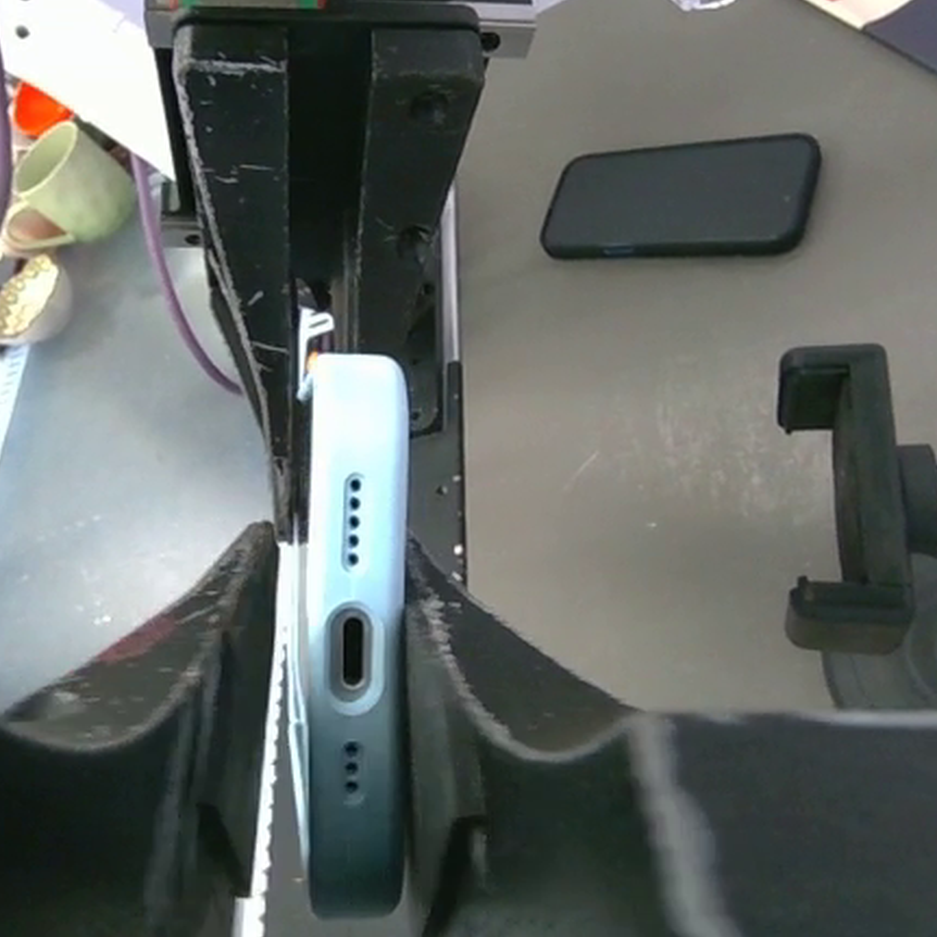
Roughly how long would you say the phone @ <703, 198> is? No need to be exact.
close to 15 centimeters

